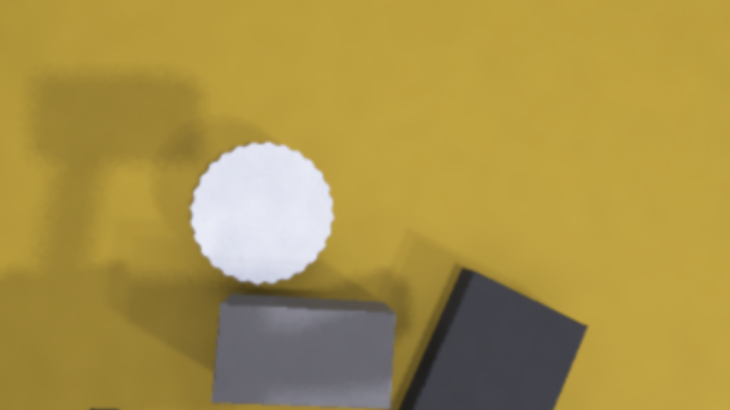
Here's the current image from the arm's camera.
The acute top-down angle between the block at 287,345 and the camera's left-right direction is 4°.
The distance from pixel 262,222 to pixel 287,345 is 53 mm.
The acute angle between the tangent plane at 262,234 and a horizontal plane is 0°.
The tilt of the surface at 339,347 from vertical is 90°.
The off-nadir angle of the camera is 6°.
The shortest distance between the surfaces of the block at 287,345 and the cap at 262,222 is 6 mm.
